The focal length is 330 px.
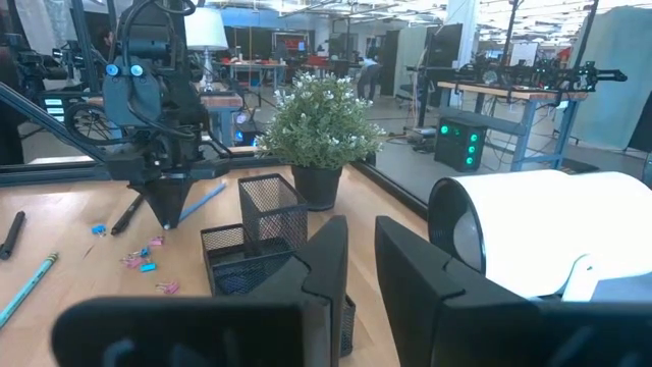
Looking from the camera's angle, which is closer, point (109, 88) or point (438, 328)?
point (438, 328)

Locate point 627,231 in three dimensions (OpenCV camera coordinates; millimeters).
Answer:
(218, 35, 235)

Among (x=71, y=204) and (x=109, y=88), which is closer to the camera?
(x=109, y=88)

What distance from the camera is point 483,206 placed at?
0.776ft

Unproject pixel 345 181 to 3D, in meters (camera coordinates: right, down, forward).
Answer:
(0.044, -0.004, 0.677)

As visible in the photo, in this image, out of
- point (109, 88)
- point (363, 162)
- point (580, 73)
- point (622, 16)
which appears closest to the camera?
point (109, 88)

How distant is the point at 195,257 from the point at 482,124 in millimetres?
3149

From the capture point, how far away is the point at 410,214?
539 mm

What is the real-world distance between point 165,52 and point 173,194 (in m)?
0.185

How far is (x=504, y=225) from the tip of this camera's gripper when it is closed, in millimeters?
169

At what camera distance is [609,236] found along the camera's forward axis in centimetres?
23.4

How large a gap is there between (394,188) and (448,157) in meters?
2.965

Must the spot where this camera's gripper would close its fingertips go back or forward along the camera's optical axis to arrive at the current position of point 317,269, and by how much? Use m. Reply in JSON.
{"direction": "back", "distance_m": 0.039}

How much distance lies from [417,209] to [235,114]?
1997 mm

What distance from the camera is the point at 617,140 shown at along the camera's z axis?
11.879 ft

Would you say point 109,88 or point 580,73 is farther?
point 580,73

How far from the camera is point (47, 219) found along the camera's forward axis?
19.57 inches

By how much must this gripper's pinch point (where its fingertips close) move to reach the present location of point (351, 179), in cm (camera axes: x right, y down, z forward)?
(4.8, -2.7, 58.2)

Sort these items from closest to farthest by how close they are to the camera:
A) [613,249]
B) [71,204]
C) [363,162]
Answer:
[613,249], [71,204], [363,162]

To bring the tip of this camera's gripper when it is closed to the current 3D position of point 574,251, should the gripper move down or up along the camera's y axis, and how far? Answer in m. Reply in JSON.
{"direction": "down", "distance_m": 0.029}

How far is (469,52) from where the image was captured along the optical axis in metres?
3.349

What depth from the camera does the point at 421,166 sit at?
3.347 m

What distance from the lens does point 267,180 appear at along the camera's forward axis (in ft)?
1.355

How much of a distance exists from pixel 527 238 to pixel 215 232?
335mm

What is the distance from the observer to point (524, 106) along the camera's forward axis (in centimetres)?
284.6

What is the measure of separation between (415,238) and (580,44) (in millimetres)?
3868

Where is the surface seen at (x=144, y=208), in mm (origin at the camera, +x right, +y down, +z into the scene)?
(-295, 40, 538)
